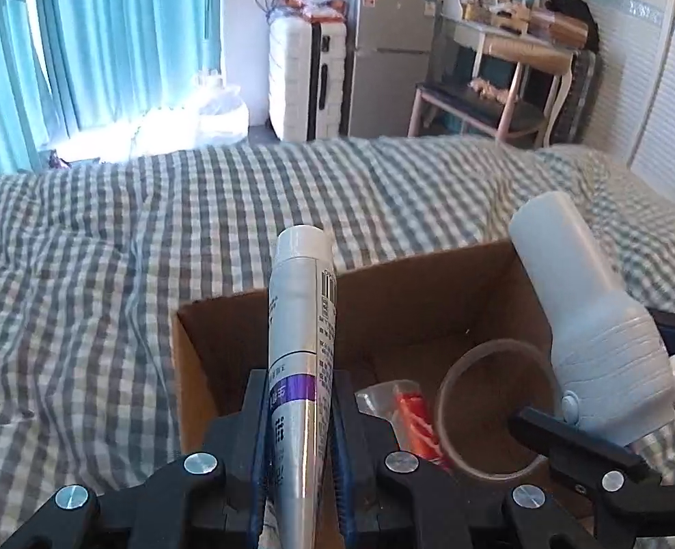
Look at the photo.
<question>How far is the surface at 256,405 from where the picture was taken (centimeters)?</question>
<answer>9.7</answer>
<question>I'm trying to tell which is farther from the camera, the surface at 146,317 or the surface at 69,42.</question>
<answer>surface at 69,42</answer>
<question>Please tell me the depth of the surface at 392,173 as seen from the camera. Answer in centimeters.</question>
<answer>49.3</answer>
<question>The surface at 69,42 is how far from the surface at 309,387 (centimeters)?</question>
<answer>227.2</answer>
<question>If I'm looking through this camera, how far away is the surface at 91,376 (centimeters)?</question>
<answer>26.5</answer>
